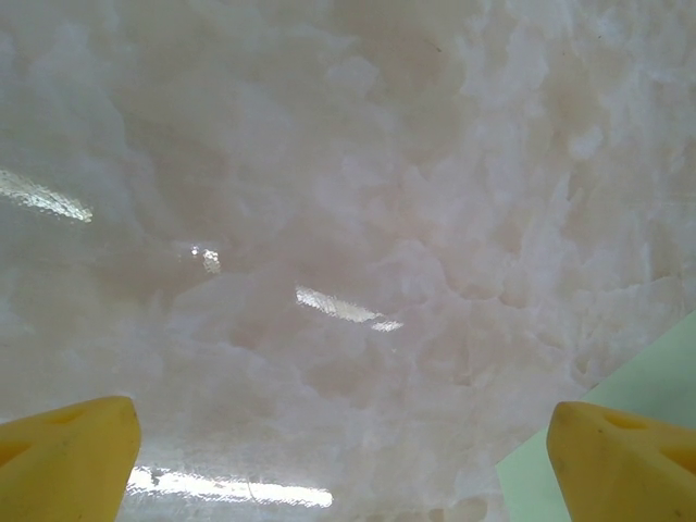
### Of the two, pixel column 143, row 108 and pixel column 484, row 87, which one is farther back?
pixel column 484, row 87

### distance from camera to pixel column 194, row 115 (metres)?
0.137

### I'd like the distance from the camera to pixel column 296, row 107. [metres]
0.151

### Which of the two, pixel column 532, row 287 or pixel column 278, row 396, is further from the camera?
pixel column 532, row 287

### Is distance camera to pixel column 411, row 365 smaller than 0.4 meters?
yes

